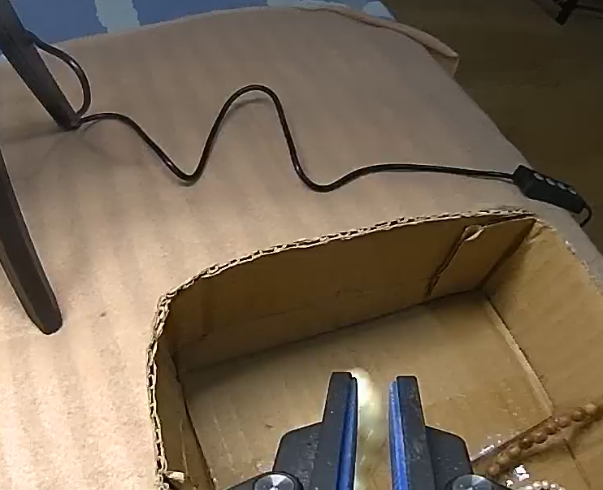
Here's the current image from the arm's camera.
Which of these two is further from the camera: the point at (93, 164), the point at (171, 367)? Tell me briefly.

the point at (93, 164)

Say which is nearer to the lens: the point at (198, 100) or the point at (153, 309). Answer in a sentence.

That's the point at (153, 309).

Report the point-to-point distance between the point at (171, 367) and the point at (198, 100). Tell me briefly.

Roughly 195 millimeters in a straight line.

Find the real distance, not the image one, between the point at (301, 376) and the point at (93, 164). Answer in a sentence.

It comes to 166 millimeters.

